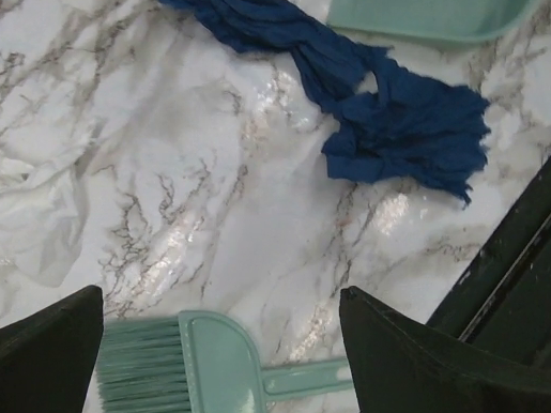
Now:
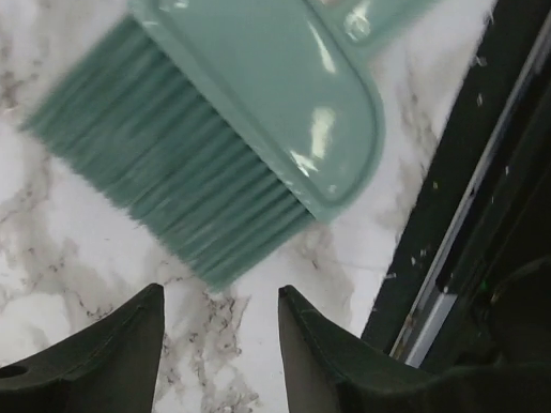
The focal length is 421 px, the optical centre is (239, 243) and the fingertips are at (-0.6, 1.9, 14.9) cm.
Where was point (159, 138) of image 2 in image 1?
[146, 376]
